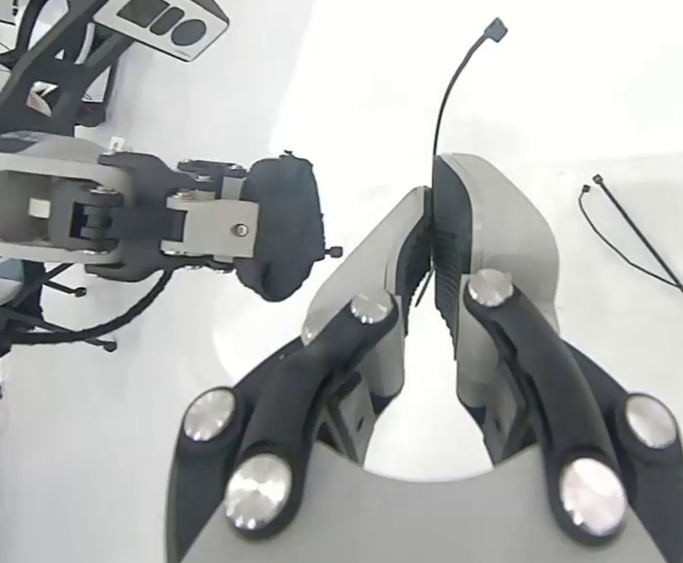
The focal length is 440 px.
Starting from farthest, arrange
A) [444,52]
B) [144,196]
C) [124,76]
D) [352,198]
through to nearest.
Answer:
1. [124,76]
2. [352,198]
3. [444,52]
4. [144,196]

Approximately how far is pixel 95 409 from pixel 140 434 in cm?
50.9

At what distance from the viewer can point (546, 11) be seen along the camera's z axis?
0.788ft

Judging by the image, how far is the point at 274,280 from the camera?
0.643 ft

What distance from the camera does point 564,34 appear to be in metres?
0.234

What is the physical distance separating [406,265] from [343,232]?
30.0 centimetres

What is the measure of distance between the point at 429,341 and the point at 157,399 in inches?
87.45

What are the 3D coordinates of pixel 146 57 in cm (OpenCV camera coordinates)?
(-99.4, -117.3, 231.1)

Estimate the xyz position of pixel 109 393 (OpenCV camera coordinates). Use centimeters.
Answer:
(-112.8, 51.3, 271.5)

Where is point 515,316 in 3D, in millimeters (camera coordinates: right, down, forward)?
(30, 6, 73)

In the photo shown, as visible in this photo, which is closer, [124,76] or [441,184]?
[441,184]

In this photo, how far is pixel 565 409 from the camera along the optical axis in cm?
6.4

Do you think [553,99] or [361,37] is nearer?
[553,99]

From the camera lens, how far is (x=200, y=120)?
197.4 centimetres

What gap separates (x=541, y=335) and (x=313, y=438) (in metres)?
0.038

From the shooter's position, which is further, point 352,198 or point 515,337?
point 352,198

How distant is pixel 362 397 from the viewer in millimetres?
87

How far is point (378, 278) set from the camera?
96 millimetres

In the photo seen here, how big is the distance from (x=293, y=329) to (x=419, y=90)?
0.260m

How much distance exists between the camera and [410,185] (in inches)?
13.41

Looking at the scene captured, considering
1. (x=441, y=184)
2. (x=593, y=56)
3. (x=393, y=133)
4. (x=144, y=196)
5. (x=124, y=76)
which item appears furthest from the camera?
(x=124, y=76)

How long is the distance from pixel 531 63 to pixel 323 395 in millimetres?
272

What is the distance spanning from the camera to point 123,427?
259.9cm
